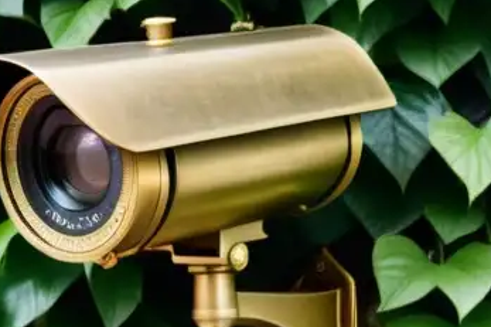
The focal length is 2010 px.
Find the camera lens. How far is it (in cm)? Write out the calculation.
Pixel: (74, 160)
Endpoints: (51, 111), (92, 207)
Size in the image = √((92 − 51)² + (207 − 111)²) = 104 px
Physical size ≈ 6.0 cm
Depth = focal length × physical size ÷ size in the image = 2010 × 6.0 ÷ 104 = 116.0 cm
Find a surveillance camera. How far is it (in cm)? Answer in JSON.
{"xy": [167, 157], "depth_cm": 111.0}
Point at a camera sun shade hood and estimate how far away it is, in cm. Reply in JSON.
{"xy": [153, 89], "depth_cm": 109.5}
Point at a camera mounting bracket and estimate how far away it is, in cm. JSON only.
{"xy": [282, 314], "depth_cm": 125.8}
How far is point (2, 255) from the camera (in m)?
1.267
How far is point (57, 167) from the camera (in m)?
1.158
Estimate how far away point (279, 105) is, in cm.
115.0
